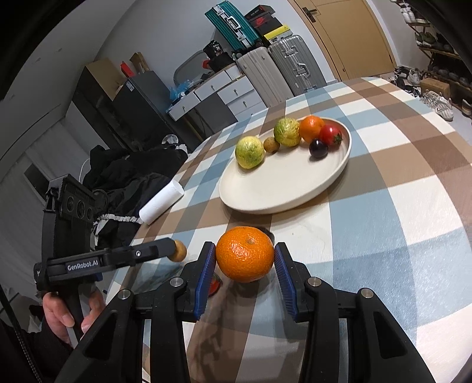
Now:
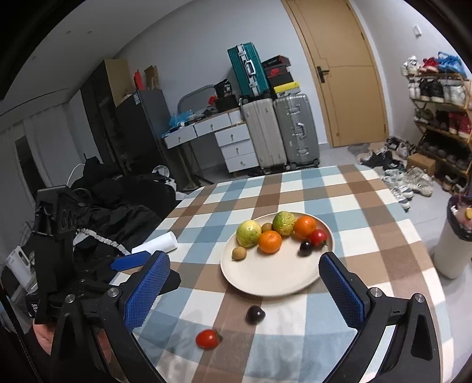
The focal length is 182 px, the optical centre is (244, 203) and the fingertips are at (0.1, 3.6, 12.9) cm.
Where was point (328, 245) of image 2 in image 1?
[344, 140]
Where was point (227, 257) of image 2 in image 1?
[227, 183]
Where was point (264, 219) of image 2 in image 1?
[266, 135]
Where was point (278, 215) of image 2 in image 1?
[278, 123]
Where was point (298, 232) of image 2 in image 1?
[305, 134]
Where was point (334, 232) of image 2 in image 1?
[350, 131]
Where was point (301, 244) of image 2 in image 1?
[310, 145]
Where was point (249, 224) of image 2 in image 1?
[246, 140]
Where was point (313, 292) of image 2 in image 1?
[336, 198]
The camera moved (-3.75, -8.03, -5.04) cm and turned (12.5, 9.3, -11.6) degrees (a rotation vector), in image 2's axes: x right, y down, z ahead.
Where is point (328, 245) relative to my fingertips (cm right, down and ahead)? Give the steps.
Same point in image 1: (344, 140)
Lens distortion: too large to triangulate
Depth ≈ 27.9 cm
Right of the camera ≈ 14.1 cm
Down from the camera ≈ 7.0 cm
From the fingertips = (right, down, depth) - fingertips = (14.1, 7.0, 27.9) - (0.1, 3.6, 12.9) = (14.0, 3.4, 15.0) cm
Is that point where the fingertips would close? no
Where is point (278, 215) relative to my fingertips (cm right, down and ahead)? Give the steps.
Same point in image 1: (278, 123)
Lens distortion: too large to triangulate
Depth ≈ 33.8 cm
Right of the camera = (x - centre x) · depth / focal length = (278 - 244) · 33.8 / 182 = 6.3 cm
Down from the camera = (y - centre y) · depth / focal length = (215 - 203) · 33.8 / 182 = 2.2 cm
From the fingertips = (right, down, depth) - fingertips = (6.3, 2.2, 33.8) - (0.1, 3.6, 12.9) = (6.2, -1.4, 20.9) cm
Is that point where the fingertips would close? no
